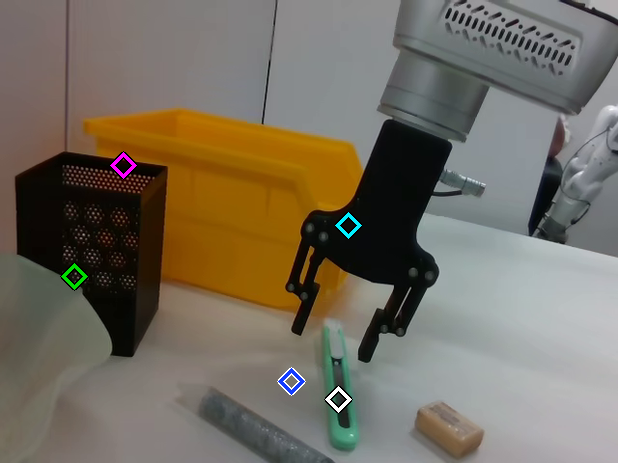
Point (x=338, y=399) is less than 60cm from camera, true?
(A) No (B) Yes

(B) Yes

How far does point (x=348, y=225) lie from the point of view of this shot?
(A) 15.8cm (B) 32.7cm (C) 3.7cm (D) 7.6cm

(B) 32.7cm

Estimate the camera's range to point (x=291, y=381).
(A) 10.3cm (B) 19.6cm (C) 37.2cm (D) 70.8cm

(C) 37.2cm

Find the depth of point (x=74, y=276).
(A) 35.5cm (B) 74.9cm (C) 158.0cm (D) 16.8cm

(A) 35.5cm

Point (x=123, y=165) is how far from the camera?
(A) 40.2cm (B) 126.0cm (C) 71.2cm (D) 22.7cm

(A) 40.2cm

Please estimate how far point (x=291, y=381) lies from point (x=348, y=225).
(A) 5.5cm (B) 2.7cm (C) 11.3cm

(C) 11.3cm

